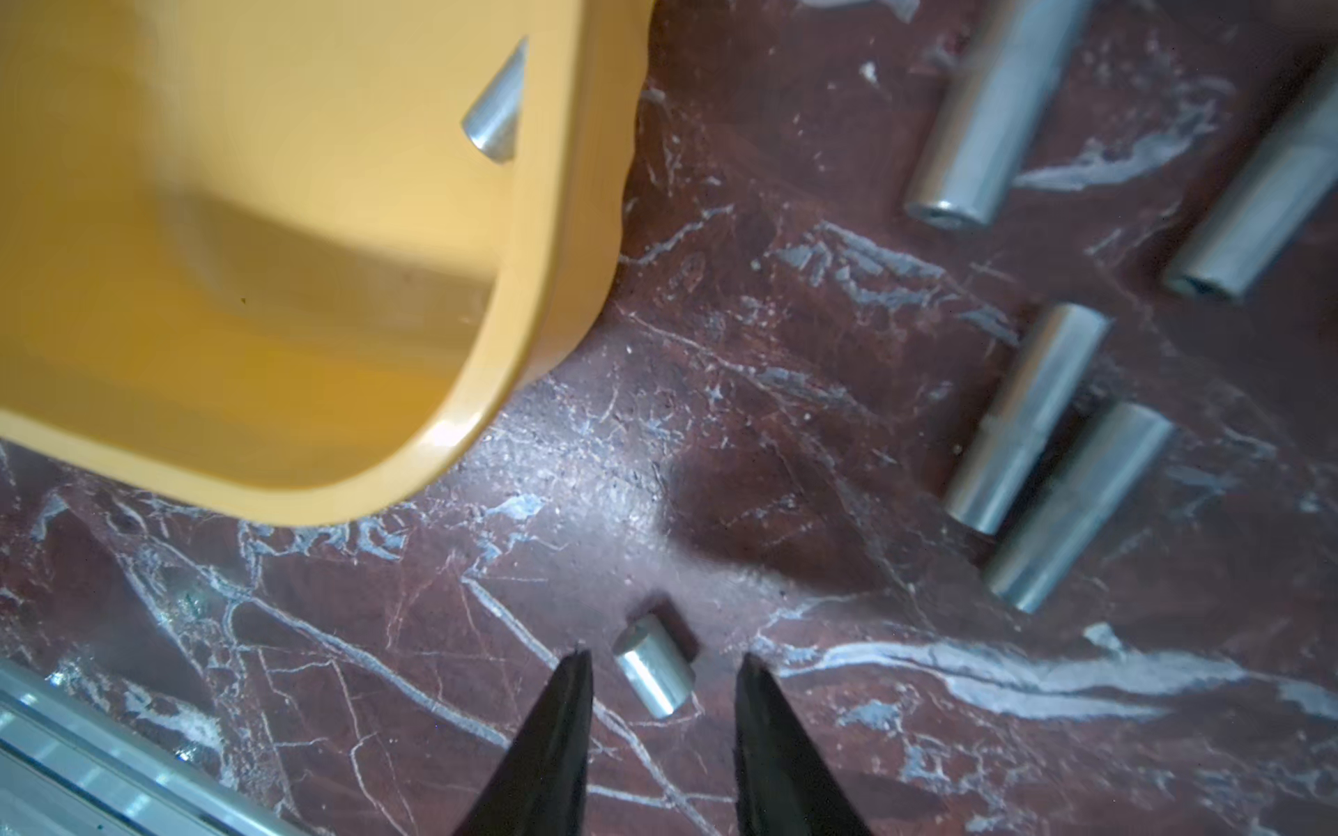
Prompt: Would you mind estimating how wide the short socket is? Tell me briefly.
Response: The real-world width of the short socket is close to 16 millimetres.

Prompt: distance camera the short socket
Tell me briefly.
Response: The camera sees the short socket at a depth of 132 millimetres.

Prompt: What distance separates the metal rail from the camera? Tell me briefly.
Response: Seen from the camera, the metal rail lies at a depth of 214 millimetres.

